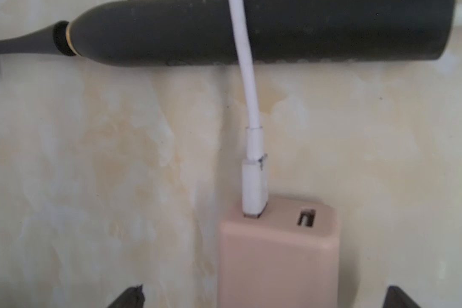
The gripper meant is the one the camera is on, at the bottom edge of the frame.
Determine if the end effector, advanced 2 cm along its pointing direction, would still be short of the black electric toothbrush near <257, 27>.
yes
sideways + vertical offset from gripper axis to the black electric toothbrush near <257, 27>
left by 0.2 cm, up by 7.8 cm
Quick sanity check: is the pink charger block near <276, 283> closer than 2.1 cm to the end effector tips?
yes
